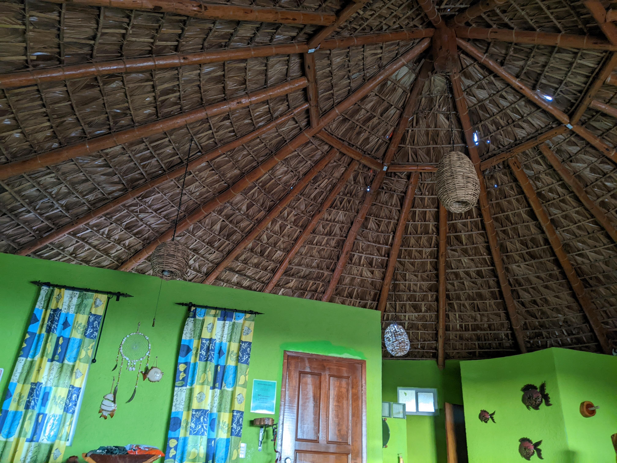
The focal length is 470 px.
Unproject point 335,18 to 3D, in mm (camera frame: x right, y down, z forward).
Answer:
(295, -2287, 5070)

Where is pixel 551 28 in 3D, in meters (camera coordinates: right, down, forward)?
(2.80, -2.34, 5.44)

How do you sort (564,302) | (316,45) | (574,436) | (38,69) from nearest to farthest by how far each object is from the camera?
(38,69) → (316,45) → (574,436) → (564,302)

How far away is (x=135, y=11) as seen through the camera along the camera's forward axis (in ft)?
14.1

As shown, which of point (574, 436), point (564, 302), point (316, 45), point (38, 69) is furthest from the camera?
point (564, 302)

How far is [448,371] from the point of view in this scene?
10.2 m

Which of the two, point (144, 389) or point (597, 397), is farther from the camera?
point (597, 397)

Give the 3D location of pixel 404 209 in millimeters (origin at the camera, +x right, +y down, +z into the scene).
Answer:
(1604, -371, 7918)

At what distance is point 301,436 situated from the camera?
6109mm

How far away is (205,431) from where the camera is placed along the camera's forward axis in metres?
5.54

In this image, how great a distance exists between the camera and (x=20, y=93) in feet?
15.1

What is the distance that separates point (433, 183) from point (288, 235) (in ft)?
8.35

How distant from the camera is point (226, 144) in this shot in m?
6.23

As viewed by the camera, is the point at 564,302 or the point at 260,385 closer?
the point at 260,385

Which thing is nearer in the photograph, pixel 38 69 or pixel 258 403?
pixel 38 69

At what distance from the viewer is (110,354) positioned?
5523 mm

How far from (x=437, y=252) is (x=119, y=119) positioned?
5.91 metres

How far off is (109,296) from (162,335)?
79 cm

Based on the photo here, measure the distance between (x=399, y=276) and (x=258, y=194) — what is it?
11.4ft

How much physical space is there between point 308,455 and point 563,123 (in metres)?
5.45

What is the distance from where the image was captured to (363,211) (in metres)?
7.85

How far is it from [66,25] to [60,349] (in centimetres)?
334

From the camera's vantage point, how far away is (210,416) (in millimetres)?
5633
